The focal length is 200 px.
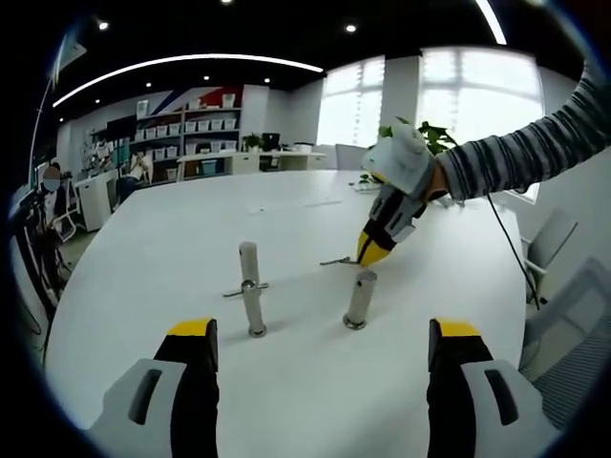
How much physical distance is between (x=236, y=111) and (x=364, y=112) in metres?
3.211

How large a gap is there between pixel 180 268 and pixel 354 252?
0.285m

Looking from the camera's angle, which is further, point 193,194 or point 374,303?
point 193,194

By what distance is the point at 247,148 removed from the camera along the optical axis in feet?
9.765

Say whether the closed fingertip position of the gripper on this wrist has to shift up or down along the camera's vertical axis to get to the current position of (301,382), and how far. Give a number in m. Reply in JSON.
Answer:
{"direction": "down", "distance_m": 0.065}

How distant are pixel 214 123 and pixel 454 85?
4.857 metres

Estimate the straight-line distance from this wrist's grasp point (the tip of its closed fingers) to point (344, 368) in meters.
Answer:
0.073

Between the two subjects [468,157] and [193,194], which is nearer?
[468,157]

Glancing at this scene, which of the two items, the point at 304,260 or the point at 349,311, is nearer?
the point at 349,311

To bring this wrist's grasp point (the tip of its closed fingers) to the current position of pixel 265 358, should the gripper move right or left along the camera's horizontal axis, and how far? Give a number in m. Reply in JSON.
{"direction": "left", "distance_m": 0.051}

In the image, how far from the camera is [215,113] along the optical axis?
12.658 ft

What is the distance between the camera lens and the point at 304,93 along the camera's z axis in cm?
425.1

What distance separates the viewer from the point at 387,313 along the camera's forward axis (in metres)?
0.217

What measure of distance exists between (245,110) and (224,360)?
5.564 m

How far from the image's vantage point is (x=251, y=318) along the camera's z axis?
0.542 ft

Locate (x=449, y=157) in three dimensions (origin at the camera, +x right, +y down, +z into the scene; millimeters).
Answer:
(164, -95, 202)

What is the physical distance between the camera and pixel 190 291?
0.697 ft

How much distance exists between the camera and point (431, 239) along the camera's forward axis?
0.425 m

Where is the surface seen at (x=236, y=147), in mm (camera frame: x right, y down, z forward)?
(-2042, -2159, 4418)

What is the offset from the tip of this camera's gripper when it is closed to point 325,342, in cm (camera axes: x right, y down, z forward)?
(0.3, 4.7, 6.2)

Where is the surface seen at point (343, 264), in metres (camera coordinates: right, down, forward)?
(0.038, 0.047, 0.308)

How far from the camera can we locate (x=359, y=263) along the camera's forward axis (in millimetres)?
303

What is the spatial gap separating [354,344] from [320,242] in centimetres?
21.3

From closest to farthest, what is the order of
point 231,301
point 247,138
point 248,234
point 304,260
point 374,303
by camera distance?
point 231,301
point 374,303
point 304,260
point 248,234
point 247,138

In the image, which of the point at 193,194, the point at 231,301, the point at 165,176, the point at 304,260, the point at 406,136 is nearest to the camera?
the point at 406,136

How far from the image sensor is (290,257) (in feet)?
1.034

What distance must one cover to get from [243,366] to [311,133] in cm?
481.0
